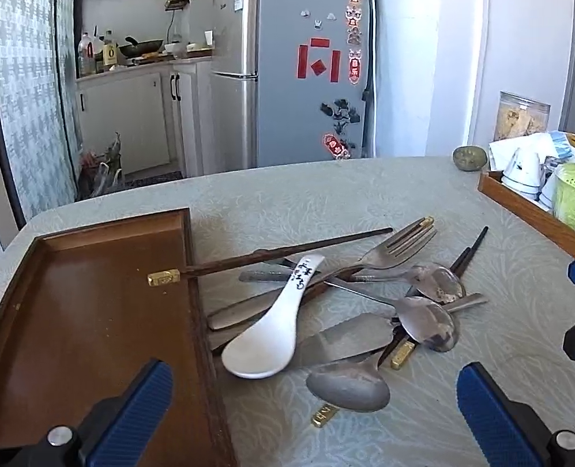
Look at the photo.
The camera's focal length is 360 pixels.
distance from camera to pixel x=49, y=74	1200 millimeters
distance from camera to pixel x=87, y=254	308 millimeters
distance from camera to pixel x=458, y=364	204 millimeters
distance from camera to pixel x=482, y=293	268 millimeters
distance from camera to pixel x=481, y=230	366 millimeters
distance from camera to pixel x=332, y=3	847 millimeters
